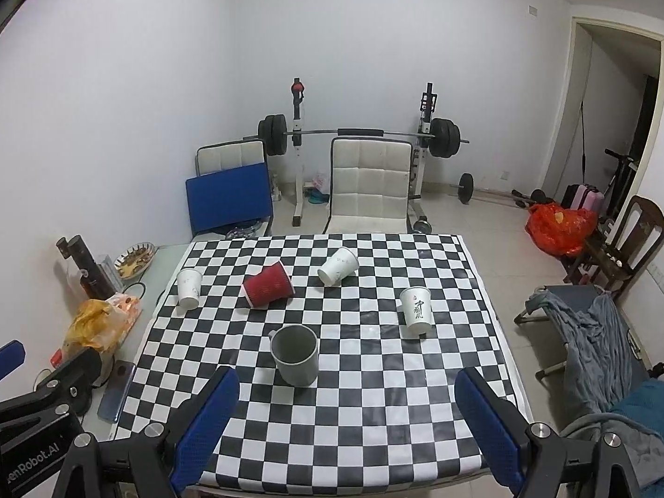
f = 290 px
Prompt: Estimate the distance that separates the phone seen at [115, 393] and the red ribbed paper cup seen at [268, 284]. (Unit: centimeters) Leave out the unit.
Response: 46.6

Prompt: Estimate how far the checkered tablecloth seen at [349, 417] lies from the white paper cup seen at [338, 265] in the physical scene. (Unit: centimeters) Leave out the unit.
Response: 35.6

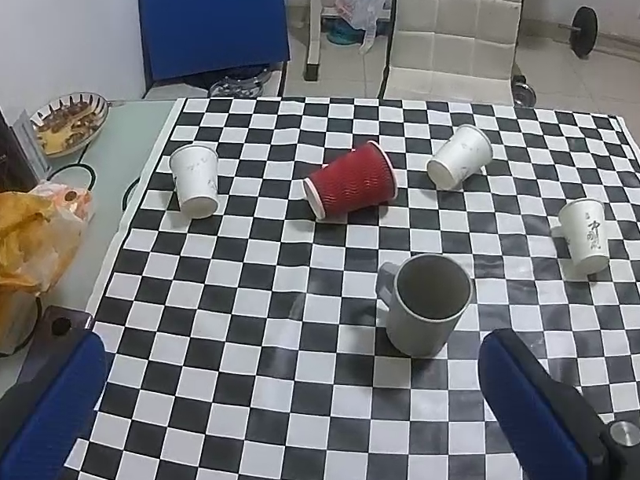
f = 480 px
Prompt: Estimate the distance that separates the white paper cup seen at [459, 156] and the yellow bag seen at [16, 266]. (Unit: centimeters) Leave out the unit.
Response: 59.7

Prompt: Estimate how far the red ribbed paper cup seen at [352, 180] lies from the checkered tablecloth seen at [287, 408] in the physical scene. (Unit: centimeters) Leave out the unit.
Response: 30.2

